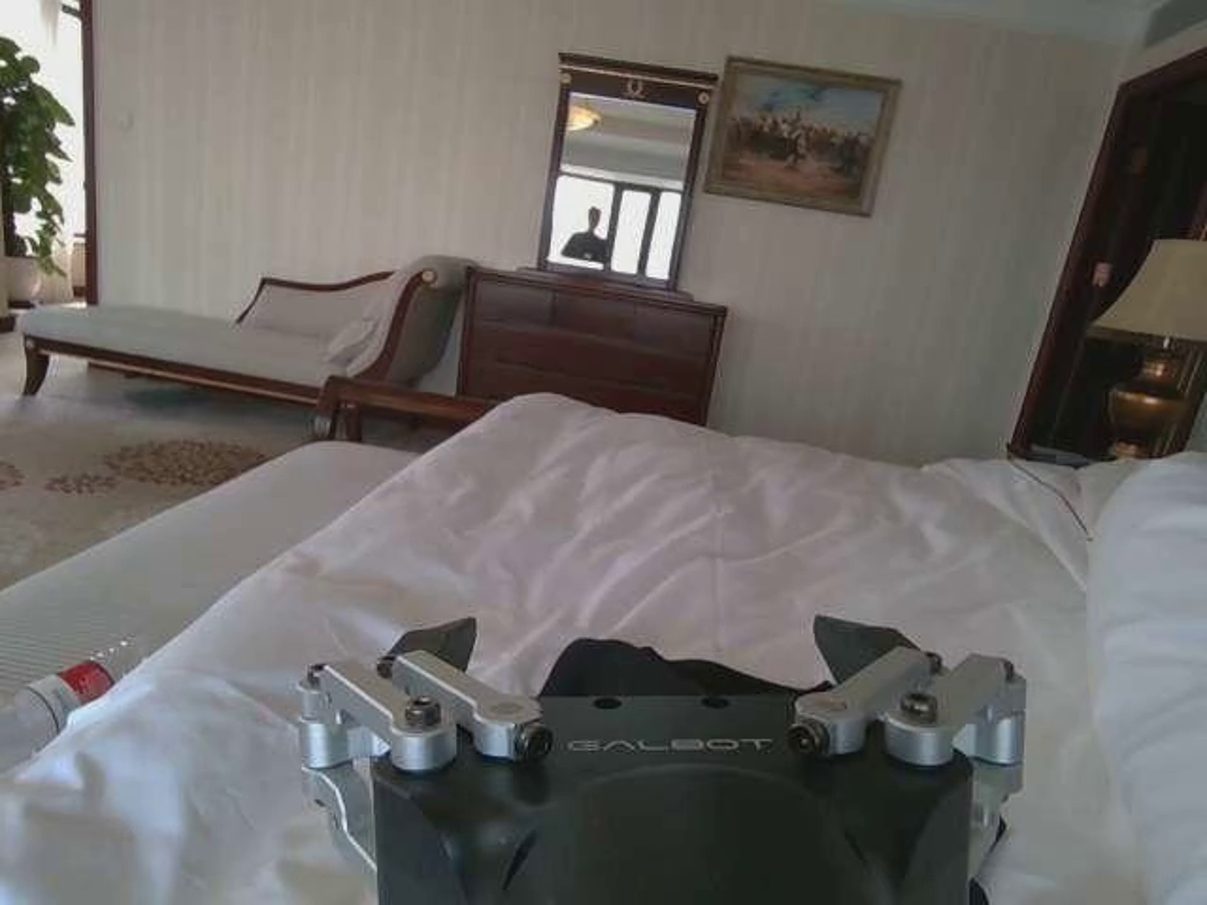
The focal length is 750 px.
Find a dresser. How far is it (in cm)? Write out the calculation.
Location: (606, 344)
Edges: (462, 330), (715, 358)
Size in pixels = √((715 - 462)² + (358 - 330)²) = 255 px
Physical size ≈ 111.6 cm
Distance = focal length · physical size / size in pixels = 750 · 111.6 / 255 = 328.2 cm
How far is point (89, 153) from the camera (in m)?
3.682
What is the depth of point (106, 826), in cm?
40.0
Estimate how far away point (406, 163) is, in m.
3.571
